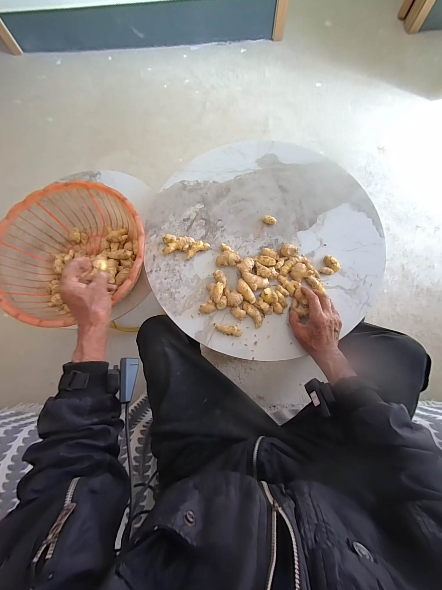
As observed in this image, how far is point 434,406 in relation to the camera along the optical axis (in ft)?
2.262

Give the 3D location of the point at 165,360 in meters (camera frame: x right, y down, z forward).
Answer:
(-0.121, 0.142, 0.498)

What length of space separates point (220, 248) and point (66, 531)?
1.638 ft

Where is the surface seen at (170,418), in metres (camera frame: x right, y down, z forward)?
(-0.099, 0.243, 0.450)

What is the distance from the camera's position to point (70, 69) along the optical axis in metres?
1.368

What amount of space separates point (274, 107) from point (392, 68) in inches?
33.23

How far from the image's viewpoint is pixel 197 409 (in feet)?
1.527

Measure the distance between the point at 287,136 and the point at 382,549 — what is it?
58.89 inches

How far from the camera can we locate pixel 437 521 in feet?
0.774

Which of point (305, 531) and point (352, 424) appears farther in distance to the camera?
point (352, 424)

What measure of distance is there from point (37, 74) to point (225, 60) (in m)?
1.101

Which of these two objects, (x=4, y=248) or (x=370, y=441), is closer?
(x=370, y=441)

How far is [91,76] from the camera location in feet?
4.448

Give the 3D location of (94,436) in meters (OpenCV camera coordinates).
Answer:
(-0.169, 0.188, 0.306)

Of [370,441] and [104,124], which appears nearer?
[370,441]

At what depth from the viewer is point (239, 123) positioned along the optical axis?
1.222m

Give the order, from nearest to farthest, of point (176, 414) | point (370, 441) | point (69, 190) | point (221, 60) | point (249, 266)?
point (370, 441), point (176, 414), point (249, 266), point (69, 190), point (221, 60)

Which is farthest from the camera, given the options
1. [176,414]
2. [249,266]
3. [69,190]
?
[69,190]

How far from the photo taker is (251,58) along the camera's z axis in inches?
53.83

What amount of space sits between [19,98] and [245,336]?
185.8 cm

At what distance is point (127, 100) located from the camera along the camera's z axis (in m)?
1.294

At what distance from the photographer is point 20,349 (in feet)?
3.242

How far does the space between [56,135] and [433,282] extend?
1978 mm
